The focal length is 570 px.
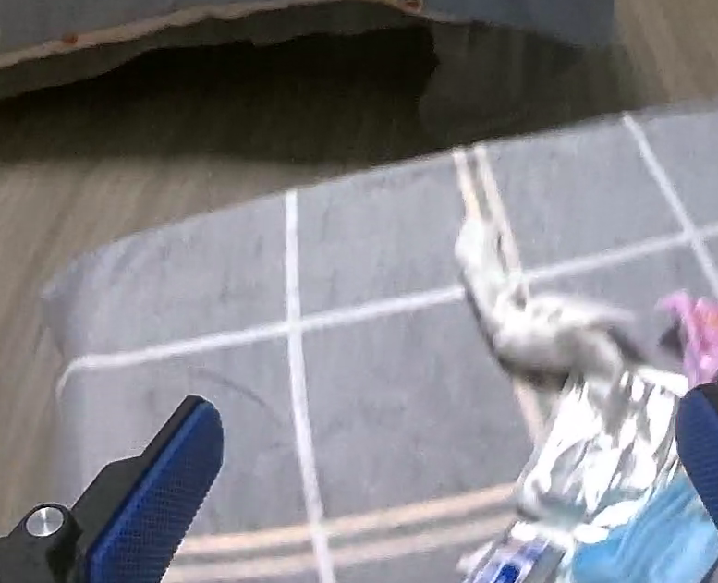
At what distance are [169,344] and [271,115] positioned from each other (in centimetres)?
55.4

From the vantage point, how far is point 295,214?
36.6 cm

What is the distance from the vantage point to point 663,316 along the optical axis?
281mm

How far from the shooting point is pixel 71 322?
0.348 metres

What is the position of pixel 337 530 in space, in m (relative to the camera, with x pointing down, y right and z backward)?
(0.113, -0.013, -0.254)

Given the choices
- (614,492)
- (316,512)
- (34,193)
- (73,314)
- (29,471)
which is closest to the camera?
(614,492)

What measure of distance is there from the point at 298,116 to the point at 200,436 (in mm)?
736

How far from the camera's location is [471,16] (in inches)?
20.98

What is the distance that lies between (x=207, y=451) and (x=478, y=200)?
10.95 inches

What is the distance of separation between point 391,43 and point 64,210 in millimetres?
578

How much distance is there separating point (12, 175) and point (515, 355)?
3.035 feet

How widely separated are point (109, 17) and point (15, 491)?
603mm

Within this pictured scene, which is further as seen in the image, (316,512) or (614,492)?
(316,512)

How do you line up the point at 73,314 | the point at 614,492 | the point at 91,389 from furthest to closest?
the point at 73,314 > the point at 91,389 > the point at 614,492

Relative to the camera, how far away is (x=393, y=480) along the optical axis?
26.4 centimetres

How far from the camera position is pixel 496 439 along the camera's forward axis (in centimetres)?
26.6

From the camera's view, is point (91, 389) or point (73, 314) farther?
point (73, 314)

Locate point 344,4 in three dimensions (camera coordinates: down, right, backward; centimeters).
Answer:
(-33.6, -2.7, -61.2)

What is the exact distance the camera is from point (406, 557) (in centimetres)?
24.1

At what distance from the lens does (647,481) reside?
0.749ft

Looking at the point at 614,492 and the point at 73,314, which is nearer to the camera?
the point at 614,492

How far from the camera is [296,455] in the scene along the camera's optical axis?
27.9 centimetres

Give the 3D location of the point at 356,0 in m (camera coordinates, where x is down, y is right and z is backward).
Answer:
(-0.336, -0.012, -0.603)
